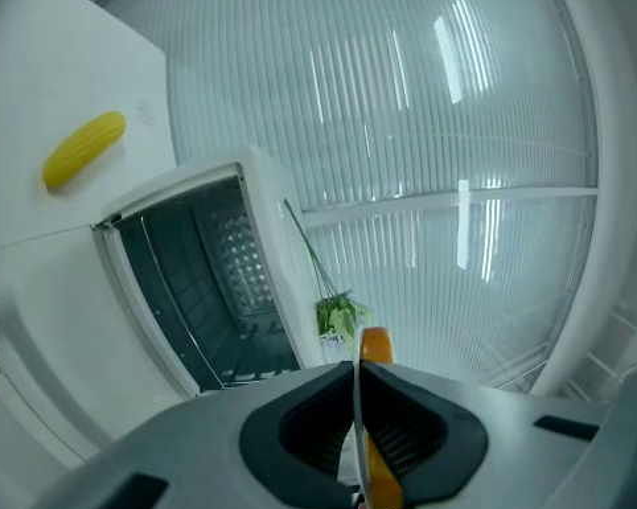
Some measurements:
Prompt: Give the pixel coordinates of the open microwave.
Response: <218, 280>

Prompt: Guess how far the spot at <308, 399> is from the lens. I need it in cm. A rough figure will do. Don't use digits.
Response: seven centimetres

